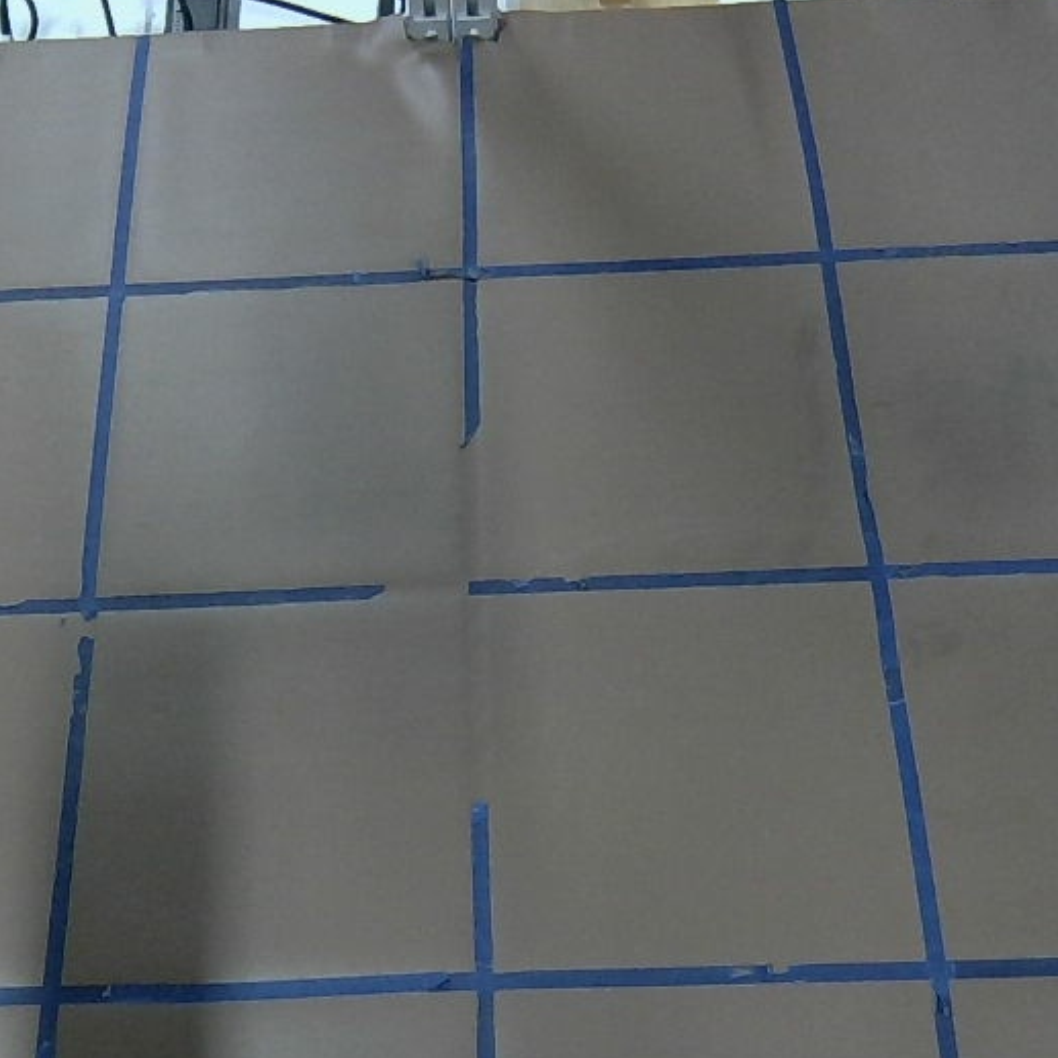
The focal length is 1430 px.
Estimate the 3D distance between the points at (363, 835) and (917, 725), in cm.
32.8
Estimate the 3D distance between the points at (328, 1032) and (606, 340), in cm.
47.5
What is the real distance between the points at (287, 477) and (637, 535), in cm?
22.8
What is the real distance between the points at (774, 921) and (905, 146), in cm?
55.9
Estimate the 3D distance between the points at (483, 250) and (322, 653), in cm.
31.6
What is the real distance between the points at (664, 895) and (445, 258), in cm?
46.1
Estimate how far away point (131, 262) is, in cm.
99.9
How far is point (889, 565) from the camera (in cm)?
87.5
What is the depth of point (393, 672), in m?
0.867
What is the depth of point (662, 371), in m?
0.941
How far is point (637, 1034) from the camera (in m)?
0.769
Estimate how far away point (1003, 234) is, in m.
0.967
